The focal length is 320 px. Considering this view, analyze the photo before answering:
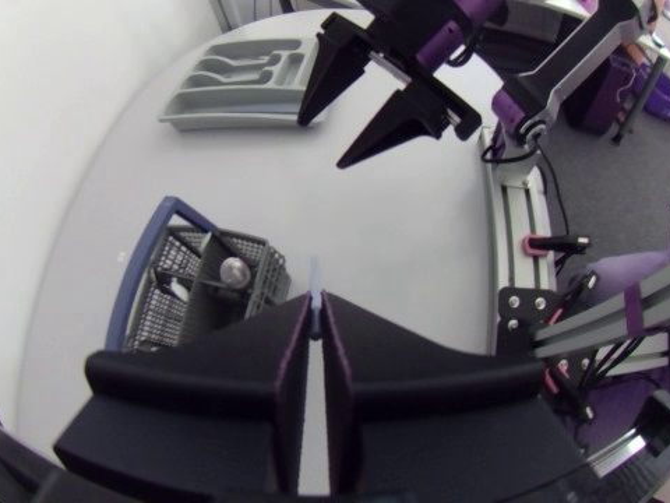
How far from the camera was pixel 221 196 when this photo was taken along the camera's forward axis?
512 millimetres

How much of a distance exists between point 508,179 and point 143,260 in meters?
0.47

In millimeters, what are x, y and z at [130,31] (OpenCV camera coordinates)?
(-594, -636, 612)

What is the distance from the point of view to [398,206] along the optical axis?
1.522ft

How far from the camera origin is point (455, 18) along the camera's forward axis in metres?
0.17

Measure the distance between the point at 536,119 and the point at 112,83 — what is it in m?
0.96

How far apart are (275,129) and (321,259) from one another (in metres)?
0.28

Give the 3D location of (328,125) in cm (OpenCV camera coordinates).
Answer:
(-1.0, -23.0, 54.4)

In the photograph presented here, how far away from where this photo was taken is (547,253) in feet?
1.17

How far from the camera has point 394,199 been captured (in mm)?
470

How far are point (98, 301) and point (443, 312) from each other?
1.910 feet

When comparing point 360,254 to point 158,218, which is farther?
point 360,254

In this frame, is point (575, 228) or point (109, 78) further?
point (575, 228)

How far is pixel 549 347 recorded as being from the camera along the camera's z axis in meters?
0.24

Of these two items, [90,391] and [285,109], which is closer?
[90,391]

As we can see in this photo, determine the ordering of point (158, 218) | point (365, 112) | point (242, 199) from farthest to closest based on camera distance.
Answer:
point (365, 112), point (242, 199), point (158, 218)

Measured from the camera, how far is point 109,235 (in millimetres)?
515

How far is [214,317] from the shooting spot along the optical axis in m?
0.37

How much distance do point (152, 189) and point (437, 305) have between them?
0.55 meters

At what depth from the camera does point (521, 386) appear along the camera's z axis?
0.135 ft

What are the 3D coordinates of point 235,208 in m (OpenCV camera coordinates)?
(-0.163, -0.069, 0.498)

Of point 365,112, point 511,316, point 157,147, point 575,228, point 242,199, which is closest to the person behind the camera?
point 511,316

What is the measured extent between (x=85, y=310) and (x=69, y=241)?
19.8 centimetres
